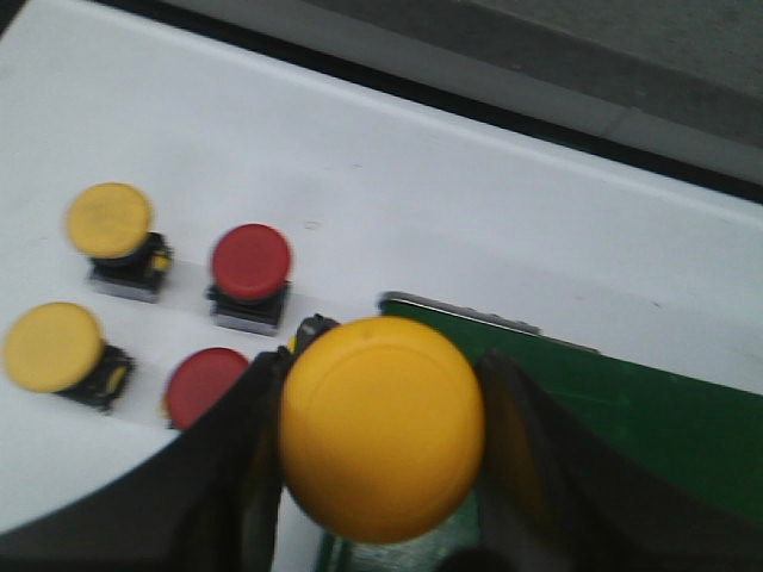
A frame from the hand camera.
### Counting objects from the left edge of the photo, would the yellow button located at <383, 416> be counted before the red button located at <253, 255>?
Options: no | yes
no

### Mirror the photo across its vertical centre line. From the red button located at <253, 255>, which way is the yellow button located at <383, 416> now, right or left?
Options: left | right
left

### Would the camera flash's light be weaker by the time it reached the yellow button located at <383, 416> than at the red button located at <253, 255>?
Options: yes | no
no

